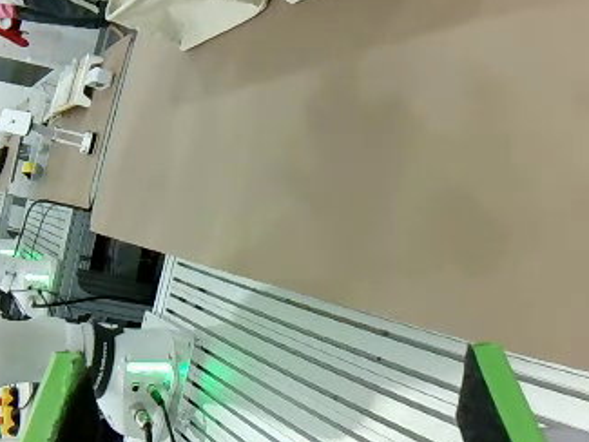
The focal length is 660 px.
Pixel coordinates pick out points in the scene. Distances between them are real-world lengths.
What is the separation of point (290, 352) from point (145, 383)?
32.4 centimetres

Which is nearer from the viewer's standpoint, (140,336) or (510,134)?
(510,134)

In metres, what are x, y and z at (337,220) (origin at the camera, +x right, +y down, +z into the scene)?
(0.038, -0.001, 0.572)

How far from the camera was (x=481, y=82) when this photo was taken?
1.512 ft

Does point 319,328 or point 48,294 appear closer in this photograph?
point 319,328

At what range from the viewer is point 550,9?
16.33 inches

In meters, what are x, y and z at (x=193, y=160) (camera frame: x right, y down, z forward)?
(-0.135, -0.081, 0.869)

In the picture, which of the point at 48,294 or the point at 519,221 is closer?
the point at 519,221

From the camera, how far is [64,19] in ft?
12.662

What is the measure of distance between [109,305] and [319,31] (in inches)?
63.51

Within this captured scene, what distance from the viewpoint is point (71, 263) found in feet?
6.779

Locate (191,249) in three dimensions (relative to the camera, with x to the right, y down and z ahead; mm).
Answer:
(-128, 35, 811)

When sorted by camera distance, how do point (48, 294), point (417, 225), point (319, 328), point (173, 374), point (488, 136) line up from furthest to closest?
point (48, 294) → point (173, 374) → point (319, 328) → point (417, 225) → point (488, 136)

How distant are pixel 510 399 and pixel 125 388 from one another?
0.990 metres

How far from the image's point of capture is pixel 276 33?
0.753 m

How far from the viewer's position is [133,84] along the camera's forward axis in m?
1.205

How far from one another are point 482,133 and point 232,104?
0.421m

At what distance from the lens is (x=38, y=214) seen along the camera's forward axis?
2540 mm

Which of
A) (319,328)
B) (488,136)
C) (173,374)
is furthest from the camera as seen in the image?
(173,374)

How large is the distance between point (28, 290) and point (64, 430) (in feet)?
6.703

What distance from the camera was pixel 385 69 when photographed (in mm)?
560

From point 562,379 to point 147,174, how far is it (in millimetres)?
719

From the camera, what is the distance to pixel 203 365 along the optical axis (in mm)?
1017
